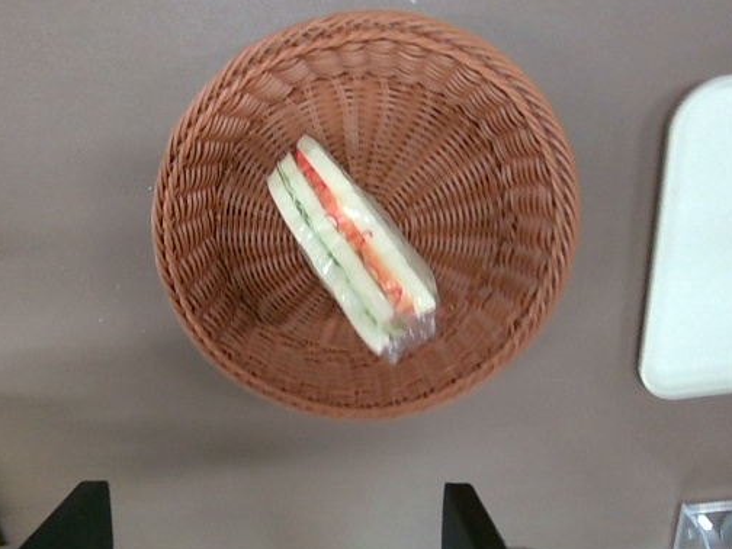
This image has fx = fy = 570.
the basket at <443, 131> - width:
287 mm.
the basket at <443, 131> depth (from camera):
397 mm.
